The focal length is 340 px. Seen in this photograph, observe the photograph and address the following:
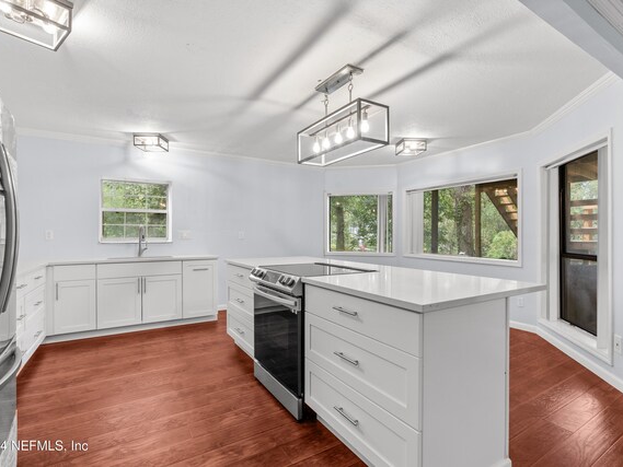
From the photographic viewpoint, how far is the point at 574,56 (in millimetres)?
2158

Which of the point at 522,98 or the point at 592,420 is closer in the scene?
the point at 592,420

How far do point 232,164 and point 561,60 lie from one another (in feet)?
13.1

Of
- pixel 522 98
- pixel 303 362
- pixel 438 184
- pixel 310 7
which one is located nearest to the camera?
pixel 310 7

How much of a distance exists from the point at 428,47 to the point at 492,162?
8.53 ft

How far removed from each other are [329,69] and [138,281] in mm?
3105

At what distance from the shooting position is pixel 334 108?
310 cm

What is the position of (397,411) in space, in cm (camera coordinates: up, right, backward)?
(-73, 35, -138)

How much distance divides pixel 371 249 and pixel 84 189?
4118mm

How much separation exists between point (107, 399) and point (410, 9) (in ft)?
9.90

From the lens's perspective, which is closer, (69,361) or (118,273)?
(69,361)

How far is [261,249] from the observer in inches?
208

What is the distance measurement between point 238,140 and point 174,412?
122 inches

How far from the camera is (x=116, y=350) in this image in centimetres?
330

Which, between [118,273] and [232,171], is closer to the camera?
[118,273]

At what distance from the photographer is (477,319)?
4.81 ft

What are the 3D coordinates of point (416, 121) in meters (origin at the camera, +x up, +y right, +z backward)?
(1.14, 1.07, -3.43)

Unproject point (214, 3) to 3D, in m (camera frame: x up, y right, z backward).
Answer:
(1.16, -0.49, -1.71)

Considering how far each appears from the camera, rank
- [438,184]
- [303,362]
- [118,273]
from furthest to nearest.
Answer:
1. [438,184]
2. [118,273]
3. [303,362]

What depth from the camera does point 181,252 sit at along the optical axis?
15.3 feet

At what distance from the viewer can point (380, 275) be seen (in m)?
2.14

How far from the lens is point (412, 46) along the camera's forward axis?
6.67ft

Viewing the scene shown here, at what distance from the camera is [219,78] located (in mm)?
2515
